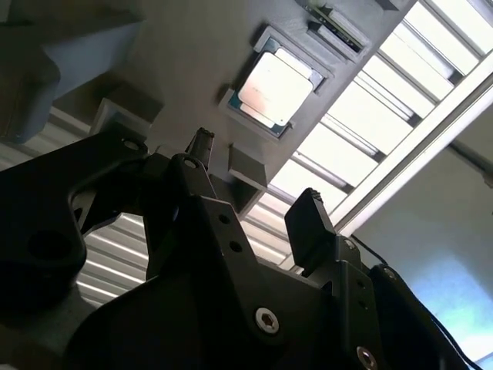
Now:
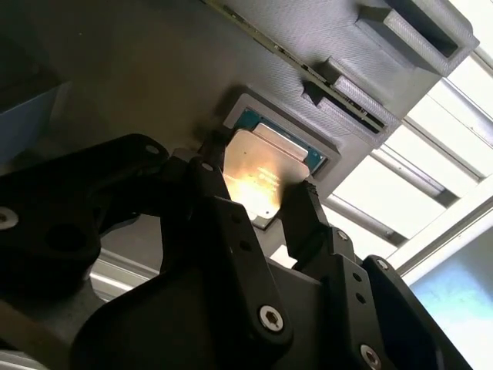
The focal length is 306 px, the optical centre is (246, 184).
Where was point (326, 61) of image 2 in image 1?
[324, 6]
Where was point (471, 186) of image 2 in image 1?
[430, 109]
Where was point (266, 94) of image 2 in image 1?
[282, 30]
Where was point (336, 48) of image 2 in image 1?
out of view
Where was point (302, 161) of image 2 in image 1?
[308, 79]
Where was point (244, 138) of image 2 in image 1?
[268, 59]
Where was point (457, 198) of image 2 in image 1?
[421, 119]
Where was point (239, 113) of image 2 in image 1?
[265, 41]
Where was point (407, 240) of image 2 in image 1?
[385, 156]
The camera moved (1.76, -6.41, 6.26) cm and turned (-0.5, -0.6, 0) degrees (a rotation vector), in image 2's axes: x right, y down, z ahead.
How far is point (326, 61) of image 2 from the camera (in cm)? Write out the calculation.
In image 1: (324, 6)
Lens distortion: small
With the camera's turn undone = (324, 6) rotated by (0.5, 0.6, 0) degrees = (328, 2)
Disparity in y = 2 − 61 = -59 px
Pixels from centre = 2 − 184 = -182 px
Depth = (focal length × move down − pixels from centre × move ahead) ÷ disparity = (306 × (-6.41) − (-182) × 6.26) ÷ (-59) = (-1961.46 − (-1139.32)) ÷ (-59) = -822.14 ÷ (-59) = 13.9 cm
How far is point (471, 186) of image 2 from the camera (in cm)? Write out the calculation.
In image 1: (430, 109)
Lens distortion: small
With the camera's turn undone = (430, 109) rotated by (0.5, 0.6, 0) degrees = (435, 106)
Disparity in y = 106 − 186 = -80 px
Pixels from centre = 106 − 184 = -78 px
Depth = (focal length × move down − pixels from centre × move ahead) ÷ disparity = (306 × (-6.41) − (-78) × 6.26) ÷ (-80) = (-1961.46 − (-488.28)) ÷ (-80) = -1473.18 ÷ (-80) = 18.4 cm
